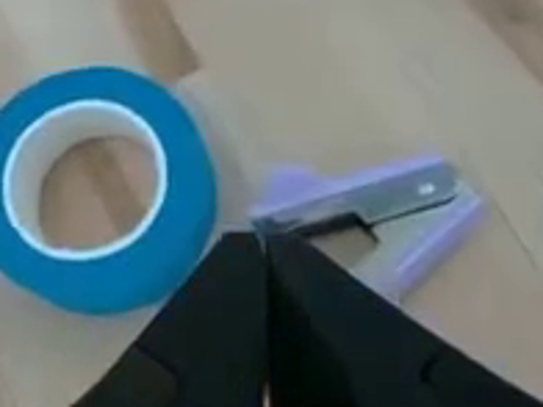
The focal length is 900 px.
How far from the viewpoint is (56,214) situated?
249 millimetres

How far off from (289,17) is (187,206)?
7.2cm

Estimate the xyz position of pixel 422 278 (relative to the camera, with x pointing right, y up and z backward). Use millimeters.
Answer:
(38, -19, -239)

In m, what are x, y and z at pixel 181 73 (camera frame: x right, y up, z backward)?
(-0.027, 0.038, -0.258)

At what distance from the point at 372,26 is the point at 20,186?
10.9 centimetres

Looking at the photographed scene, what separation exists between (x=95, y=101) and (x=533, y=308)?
0.123 meters

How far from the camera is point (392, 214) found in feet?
0.769

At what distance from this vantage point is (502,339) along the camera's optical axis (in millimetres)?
235

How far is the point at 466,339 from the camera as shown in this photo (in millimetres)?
236

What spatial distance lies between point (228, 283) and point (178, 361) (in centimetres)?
1.8

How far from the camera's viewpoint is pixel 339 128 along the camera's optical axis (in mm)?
252

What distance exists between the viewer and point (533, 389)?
23.2cm

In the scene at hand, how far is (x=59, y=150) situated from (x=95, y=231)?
2.4cm

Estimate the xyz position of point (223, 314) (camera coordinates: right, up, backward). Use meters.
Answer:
(-0.005, -0.010, -0.082)

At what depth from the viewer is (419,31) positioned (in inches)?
10.14

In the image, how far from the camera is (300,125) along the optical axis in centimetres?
25.2

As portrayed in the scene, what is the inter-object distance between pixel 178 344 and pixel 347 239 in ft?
0.547

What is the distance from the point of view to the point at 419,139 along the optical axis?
249 mm
